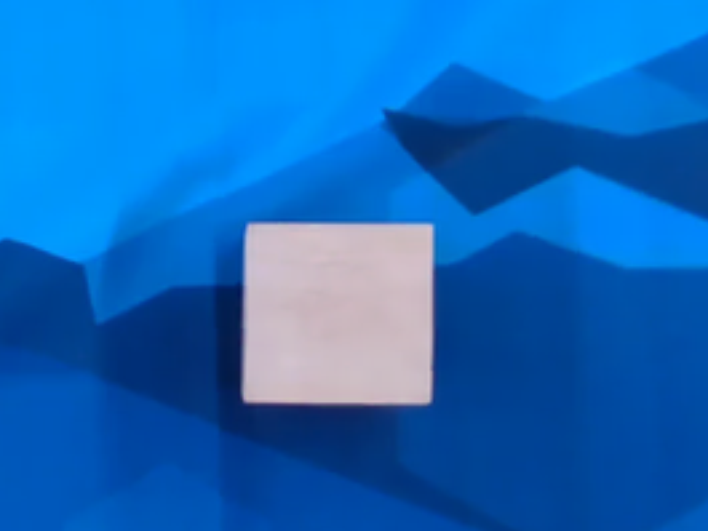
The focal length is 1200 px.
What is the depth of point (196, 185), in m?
0.440
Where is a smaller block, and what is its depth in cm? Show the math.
Pixel: (337, 321)
Endpoints: (244, 314), (431, 314)
Size in the image = 431 − 244 = 187 px
True size ≈ 6.0 cm
Depth = focal length × true size ÷ size in the image = 1200 × 6.0 ÷ 187 = 38.5 cm
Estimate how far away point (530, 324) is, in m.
0.439
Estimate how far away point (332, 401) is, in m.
0.389
